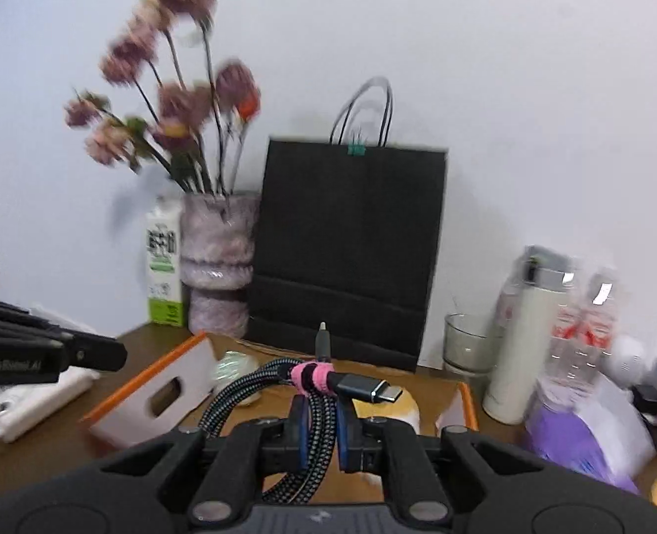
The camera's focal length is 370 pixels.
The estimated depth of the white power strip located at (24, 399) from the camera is 29.9 centimeters.
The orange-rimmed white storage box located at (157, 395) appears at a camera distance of 33.8 centimeters.
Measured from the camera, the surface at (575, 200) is 45.1 centimeters away.
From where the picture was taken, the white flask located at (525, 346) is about 39.4 centimeters away.
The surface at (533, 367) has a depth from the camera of 39.5 centimeters.
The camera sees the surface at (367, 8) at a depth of 48.8 centimeters.
